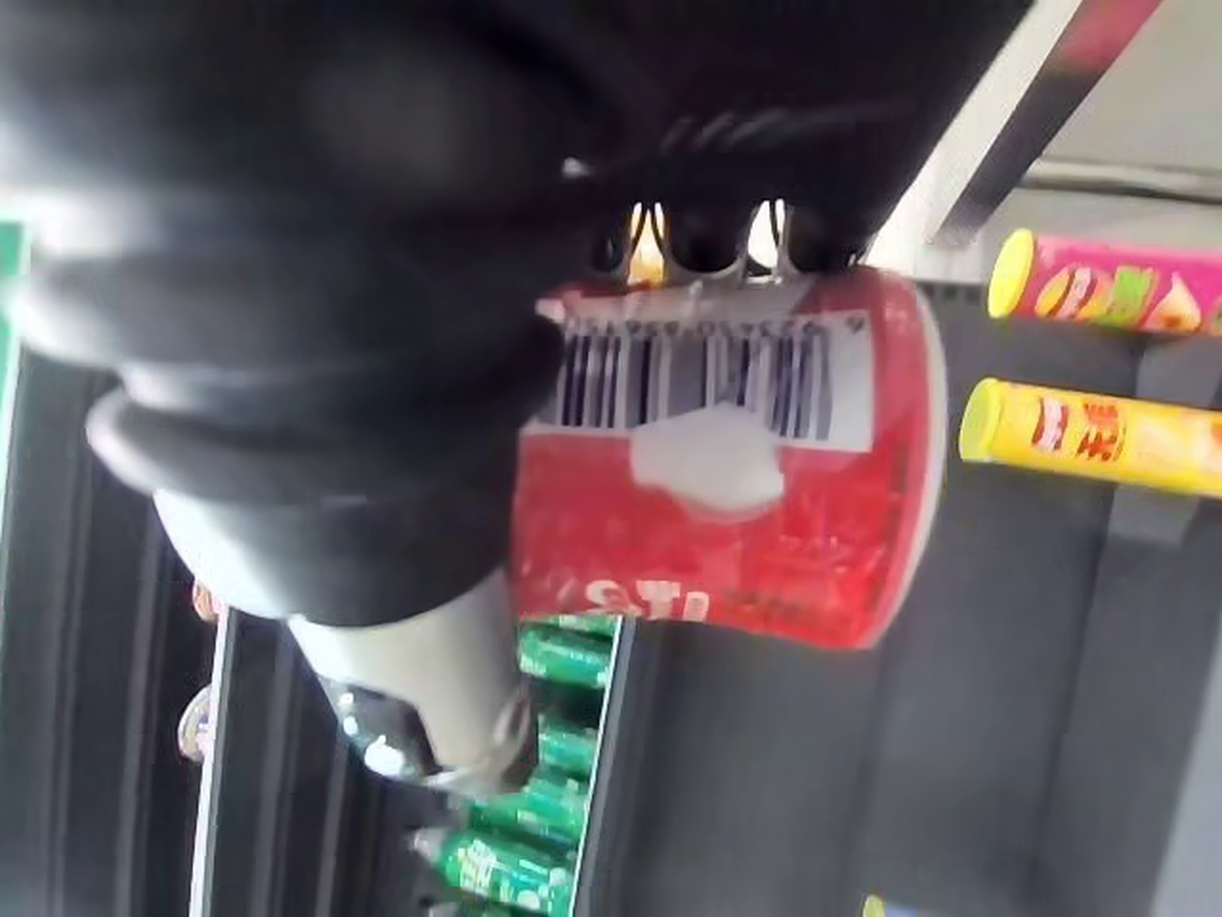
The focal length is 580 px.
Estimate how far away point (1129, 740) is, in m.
0.505
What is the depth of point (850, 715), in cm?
64.1
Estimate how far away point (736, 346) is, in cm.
8.8
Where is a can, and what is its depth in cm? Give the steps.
Pixel: (1051, 277)
Edge pixels: (1103, 325), (1110, 246)
Apparent size = √((1110 - 1103)² + (325 - 246)²) = 79 px
True size ≈ 5.2 cm
Distance from the camera = focal length · true size / apparent size = 580 · 5.2 / 79 = 38.2 cm
